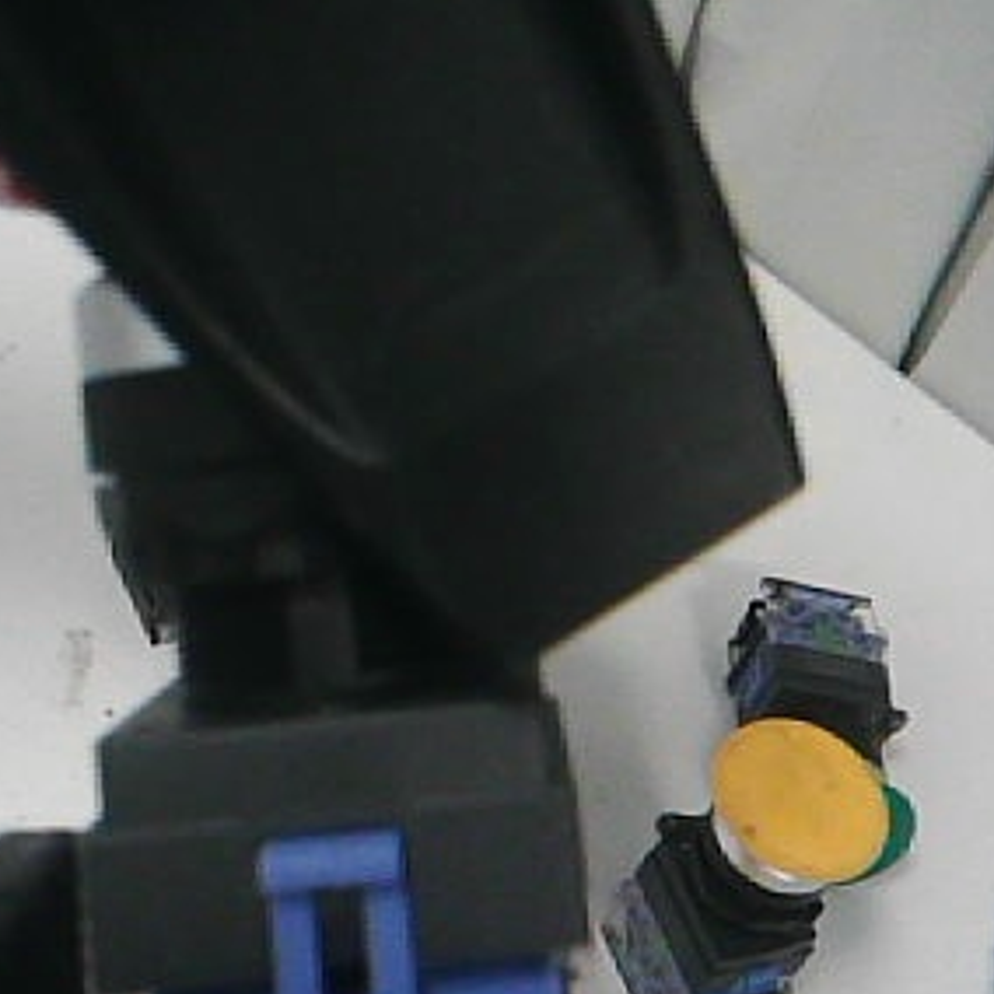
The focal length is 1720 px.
(1) How wide is the yellow button at 796,792, for grasping purposes, in centimetres? Roughly is fine. Don't use digits.
Solution: four centimetres
(2) What's the camera depth reading for the yellow button at 796,792, in centimetres? Roughly is fine. Don't use digits.
Solution: thirty-six centimetres
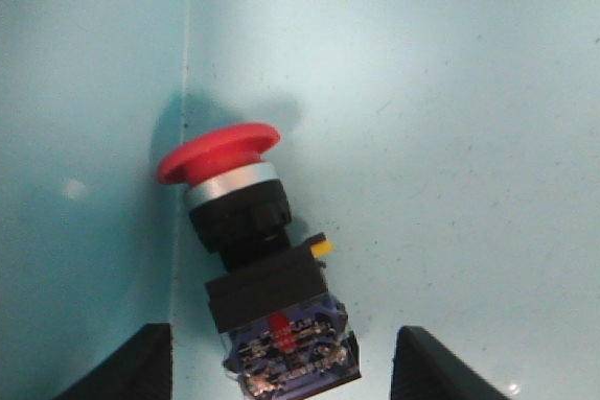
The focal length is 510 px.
(3) How wide is the red cap at 227,148, for grasping purposes, in centimetres? Roughly is fine. Don't use digits.
Solution: one centimetre
(4) What's the camera depth reading for the red cap at 227,148, in centimetres? Roughly is fine. Don't use digits.
Solution: fifteen centimetres
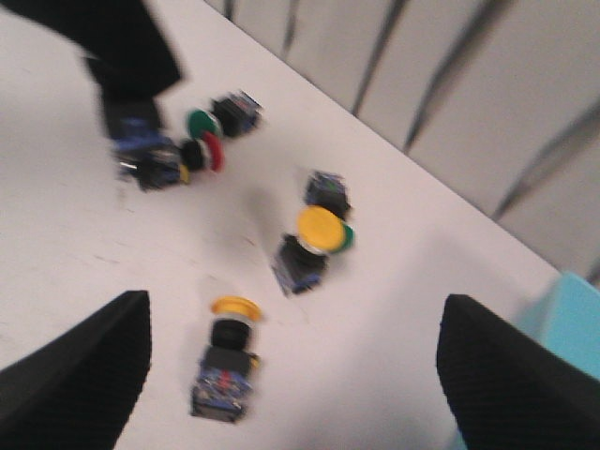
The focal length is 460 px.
(5) What's the camera depth reading for the yellow button at 320,225, in centimetres? Roughly is fine. Don't use digits.
Solution: thirty-five centimetres
